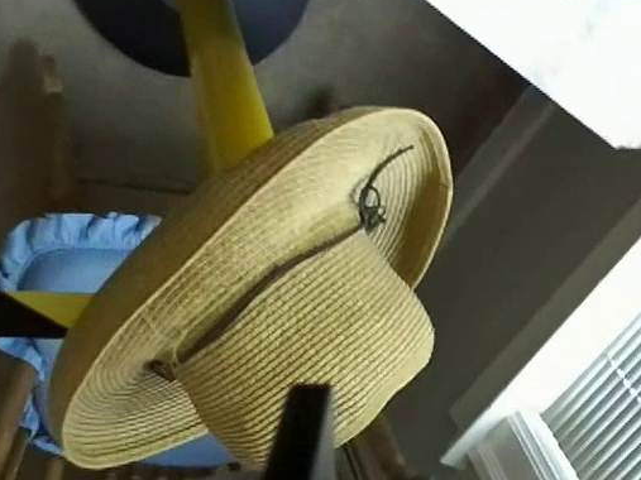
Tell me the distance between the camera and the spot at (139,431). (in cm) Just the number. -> 57.1
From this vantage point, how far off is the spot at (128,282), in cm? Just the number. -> 48.9
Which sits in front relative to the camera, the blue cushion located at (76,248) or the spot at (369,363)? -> spot at (369,363)
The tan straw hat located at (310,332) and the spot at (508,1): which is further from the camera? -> spot at (508,1)
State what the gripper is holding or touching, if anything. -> A dark, blurry piece at the bottom edge overlaps the hat in view, but it isn't clear whether the gripper is touching or holding anything.
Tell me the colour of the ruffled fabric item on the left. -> The ruffled fabric item is light blue.
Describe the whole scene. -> A woven, wide-brimmed hat with a dark cord fills the middle of a tilted indoor view. Behind it are a yellow pole-like object with a dark round base and a ruffled blue fabric item. White trim and window blinds are visible at the lower right.
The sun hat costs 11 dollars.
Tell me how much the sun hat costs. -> The sun hat costs 11 dollars.
